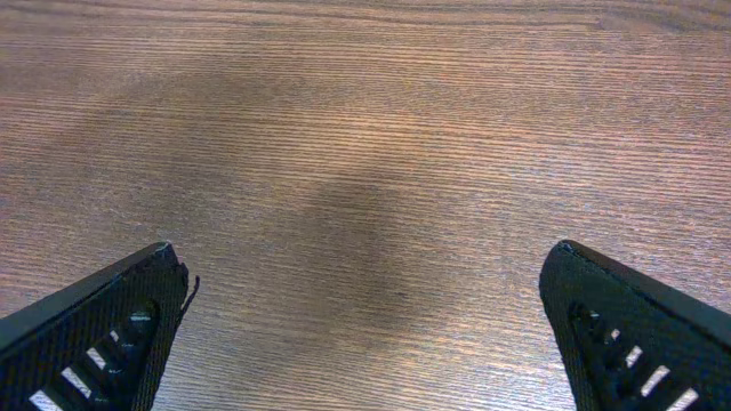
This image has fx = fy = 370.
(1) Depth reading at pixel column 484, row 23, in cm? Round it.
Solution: 24
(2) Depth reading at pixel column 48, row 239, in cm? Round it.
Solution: 21
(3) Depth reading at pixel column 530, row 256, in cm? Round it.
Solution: 18
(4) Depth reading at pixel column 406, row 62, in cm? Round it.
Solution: 23
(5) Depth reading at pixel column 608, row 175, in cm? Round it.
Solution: 19
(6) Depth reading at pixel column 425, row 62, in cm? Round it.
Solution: 23
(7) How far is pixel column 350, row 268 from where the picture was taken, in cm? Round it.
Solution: 18
